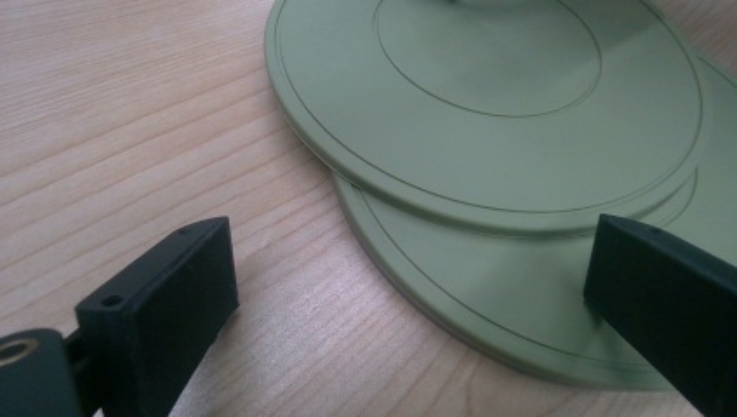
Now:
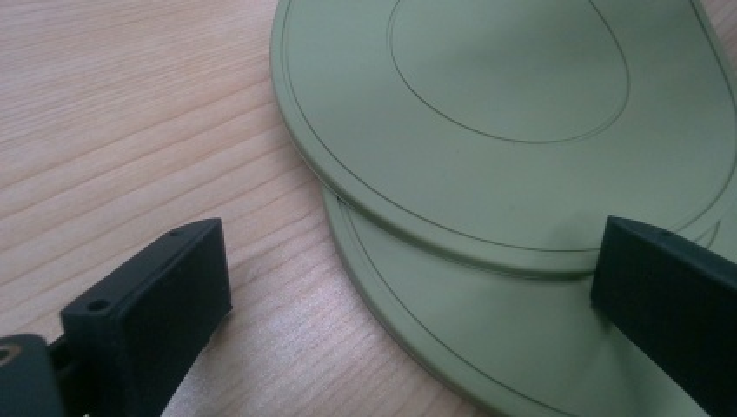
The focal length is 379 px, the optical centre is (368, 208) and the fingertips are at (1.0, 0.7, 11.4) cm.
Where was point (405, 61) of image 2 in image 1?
[393, 48]
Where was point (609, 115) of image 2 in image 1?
[586, 87]
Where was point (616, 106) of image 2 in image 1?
[591, 79]
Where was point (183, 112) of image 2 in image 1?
[192, 95]
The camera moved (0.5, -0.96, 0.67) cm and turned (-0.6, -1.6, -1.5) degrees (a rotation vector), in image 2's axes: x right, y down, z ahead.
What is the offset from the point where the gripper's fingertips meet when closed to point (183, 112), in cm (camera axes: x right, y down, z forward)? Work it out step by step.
Same point in image 1: (192, 95)
Lens distortion: small
Without the rotation = (192, 95) rotated by (0.6, 1.6, 1.5) degrees = (207, 88)
Shift in x = 207 - 183 = 24 px
Pixels from centre = 207 - 368 = -161 px
Depth = (focal length * move right - pixels from centre * move ahead) / shift = (379 * 0.5 - (-161) * 0.67) / 24 = (189.5 - (-107.87)) / 24 = 297.37 / 24 = 12.4 cm
Right of the camera = (x - centre x) * depth / focal length = (183 - 368) * 12.4 / 379 = -6.1 cm
Down from the camera = (y - centre y) * depth / focal length = (112 - 208) * 12.4 / 379 = -3.1 cm
Offset = (right, down, depth) - fingertips = (-6.1, -3.1, 12.4) - (1.0, 0.7, 11.4) = (-7.1, -3.8, 1.0) cm
If I closed now, would that point be between the fingertips? no
